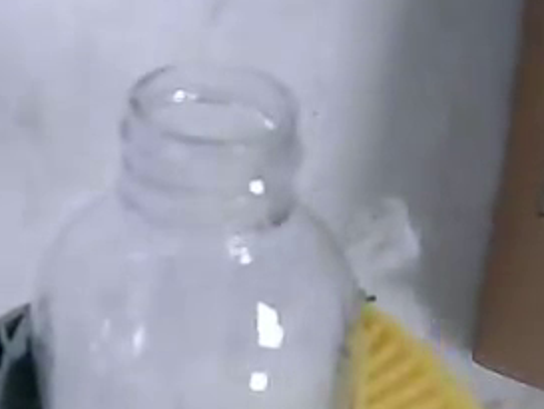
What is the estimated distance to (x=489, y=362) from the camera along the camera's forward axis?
0.198 meters

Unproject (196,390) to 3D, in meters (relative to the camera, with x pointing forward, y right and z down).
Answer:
(0.113, -0.010, 0.023)

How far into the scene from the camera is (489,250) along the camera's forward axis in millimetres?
207

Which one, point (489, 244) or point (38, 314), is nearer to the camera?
point (38, 314)

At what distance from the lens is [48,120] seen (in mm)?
191

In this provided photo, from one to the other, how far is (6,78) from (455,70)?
0.100 m

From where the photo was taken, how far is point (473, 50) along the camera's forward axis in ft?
0.689

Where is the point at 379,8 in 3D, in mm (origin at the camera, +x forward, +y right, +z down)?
(207, 24, -44)

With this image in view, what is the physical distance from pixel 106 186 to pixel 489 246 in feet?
0.281

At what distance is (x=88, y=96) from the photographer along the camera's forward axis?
0.193m

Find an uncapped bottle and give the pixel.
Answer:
[212,140]

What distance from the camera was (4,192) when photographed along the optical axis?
0.188 metres

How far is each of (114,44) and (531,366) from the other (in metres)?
0.107

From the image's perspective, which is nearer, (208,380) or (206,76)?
(208,380)

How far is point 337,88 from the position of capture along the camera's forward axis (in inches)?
8.02

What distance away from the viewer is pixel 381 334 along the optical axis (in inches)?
5.02

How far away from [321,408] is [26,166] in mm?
99
